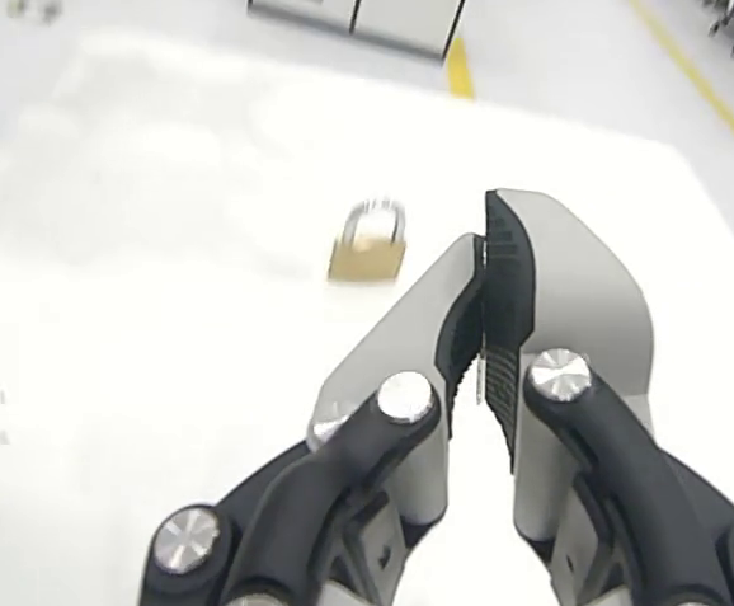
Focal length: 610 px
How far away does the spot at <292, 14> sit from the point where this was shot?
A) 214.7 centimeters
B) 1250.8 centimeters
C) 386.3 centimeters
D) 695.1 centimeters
A
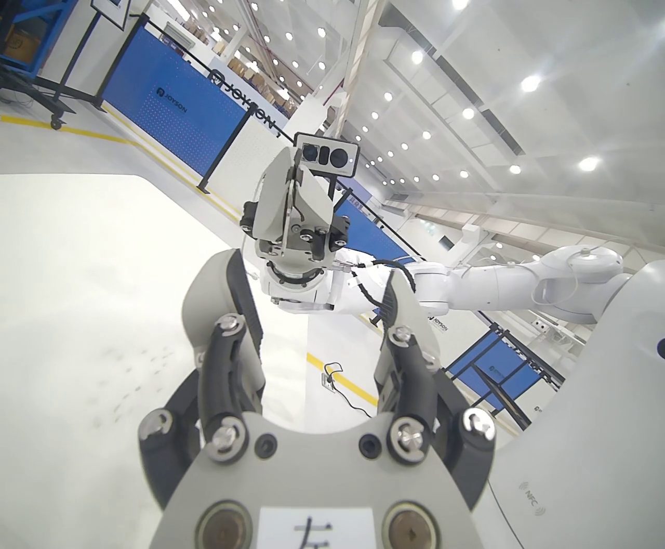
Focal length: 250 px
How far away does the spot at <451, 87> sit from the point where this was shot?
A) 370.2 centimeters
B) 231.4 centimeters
A
